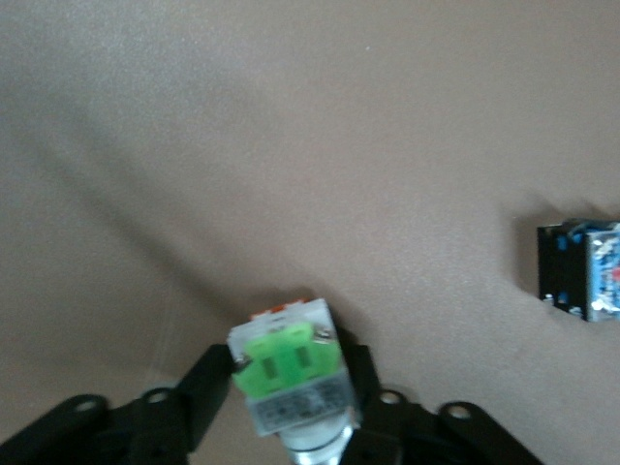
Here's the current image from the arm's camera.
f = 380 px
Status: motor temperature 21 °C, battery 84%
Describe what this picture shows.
Black gripper fingers hold a small grey and green part above a plain beige-grey surface, with a dark part with blue details lying at the right edge.
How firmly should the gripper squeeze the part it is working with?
Gently but securely, without crushing it
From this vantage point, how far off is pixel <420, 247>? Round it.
15 cm
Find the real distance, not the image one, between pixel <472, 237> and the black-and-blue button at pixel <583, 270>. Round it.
4 cm
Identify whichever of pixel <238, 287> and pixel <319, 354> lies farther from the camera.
pixel <238, 287>
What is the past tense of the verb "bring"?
Brought
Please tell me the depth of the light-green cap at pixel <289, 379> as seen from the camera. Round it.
12 cm
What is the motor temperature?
21 °C
